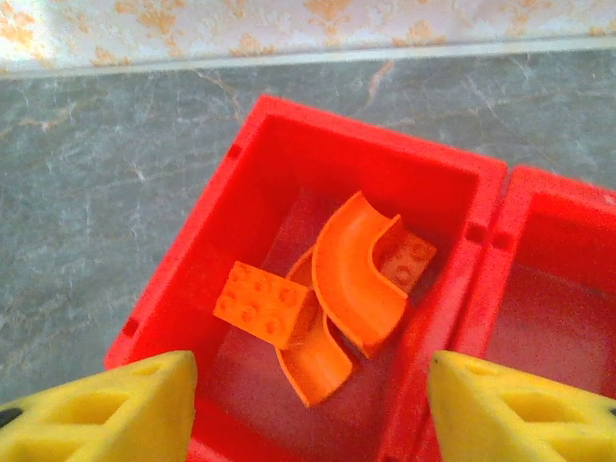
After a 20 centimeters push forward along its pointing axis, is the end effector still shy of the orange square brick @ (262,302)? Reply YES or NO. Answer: NO
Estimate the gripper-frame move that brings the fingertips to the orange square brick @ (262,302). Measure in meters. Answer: left 0.025 meters, then down 0.043 meters, then forward 0.084 meters
